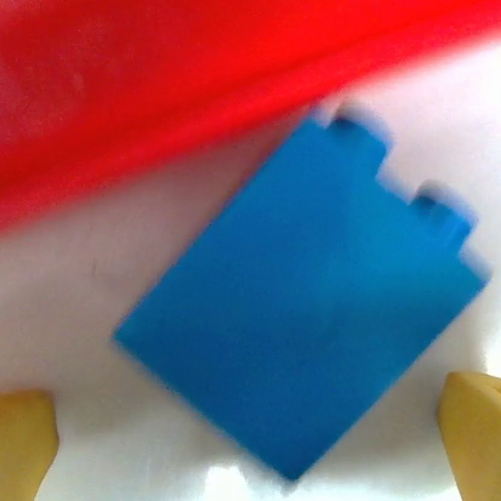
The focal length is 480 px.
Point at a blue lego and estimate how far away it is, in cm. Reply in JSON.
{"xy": [313, 291], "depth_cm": 5.9}
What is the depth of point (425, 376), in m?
0.09
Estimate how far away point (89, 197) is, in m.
0.09
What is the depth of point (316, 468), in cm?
9.4
